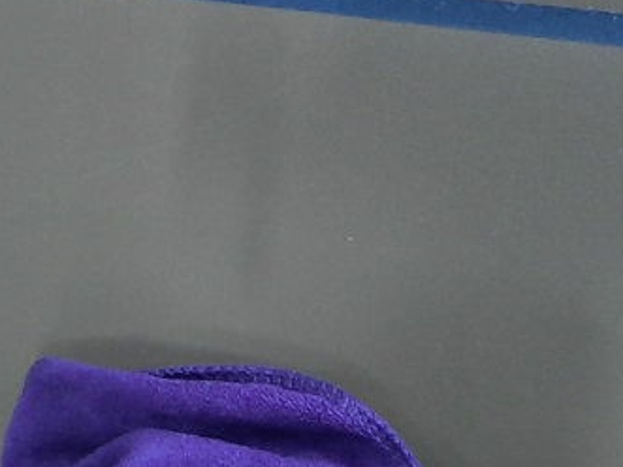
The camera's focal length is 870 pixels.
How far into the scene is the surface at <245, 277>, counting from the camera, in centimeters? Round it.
~29cm.
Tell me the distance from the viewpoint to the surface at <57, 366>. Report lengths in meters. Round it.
~0.28m.
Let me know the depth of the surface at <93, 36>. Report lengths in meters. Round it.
~0.29m.
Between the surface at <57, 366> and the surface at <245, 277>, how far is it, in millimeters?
~68mm.
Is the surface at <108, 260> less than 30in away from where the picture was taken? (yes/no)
Yes.
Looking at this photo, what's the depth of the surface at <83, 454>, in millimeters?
~286mm.
